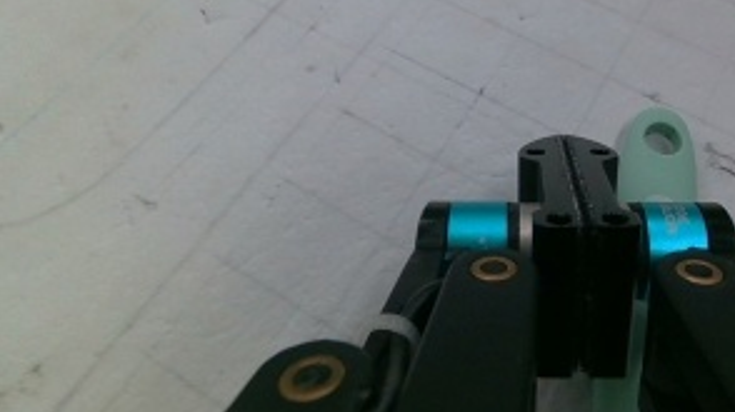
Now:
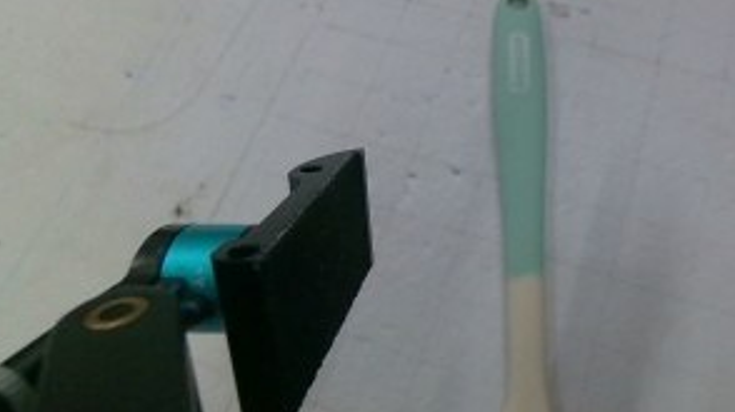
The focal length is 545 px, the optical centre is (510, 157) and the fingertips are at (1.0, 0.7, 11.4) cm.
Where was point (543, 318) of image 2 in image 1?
out of view
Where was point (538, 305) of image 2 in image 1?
out of view
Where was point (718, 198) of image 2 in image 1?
out of view
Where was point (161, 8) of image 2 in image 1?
[93, 28]
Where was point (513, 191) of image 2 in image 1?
out of view
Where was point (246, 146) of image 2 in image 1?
[144, 302]
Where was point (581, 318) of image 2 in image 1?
out of view
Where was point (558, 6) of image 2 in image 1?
[721, 154]
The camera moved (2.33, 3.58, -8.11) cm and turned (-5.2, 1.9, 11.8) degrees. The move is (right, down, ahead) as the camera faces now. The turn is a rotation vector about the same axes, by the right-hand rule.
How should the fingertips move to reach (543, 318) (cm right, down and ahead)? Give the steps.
Match in image 1: out of view, so can't triangulate
Depth ≈ 16.1 cm
Right of the camera = (x − centre x) × depth ÷ focal length = (543 − 510) × 16.1 ÷ 545 = 1.0 cm
Down from the camera = (y − centre y) × depth ÷ focal length = (318 − 157) × 16.1 ÷ 545 = 4.8 cm
Offset = (right, down, depth) − fingertips = (1.0, 4.8, 16.1) − (1.0, 0.7, 11.4) = (0.0, 4.1, 4.7) cm
Between the fingers? no
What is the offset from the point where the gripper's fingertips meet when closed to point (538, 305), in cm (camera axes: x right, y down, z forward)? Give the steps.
Match in image 1: out of view, so can't triangulate
Depth ≈ 16.2 cm
Right of the camera = (x − centre x) × depth ÷ focal length = (538 − 510) × 16.2 ÷ 545 = 0.8 cm
Down from the camera = (y − centre y) × depth ÷ focal length = (305 − 157) × 16.2 ÷ 545 = 4.4 cm
Offset = (right, down, depth) − fingertips = (0.8, 4.4, 16.2) − (1.0, 0.7, 11.4) = (-0.2, 3.7, 4.8) cm
Between the fingers? no
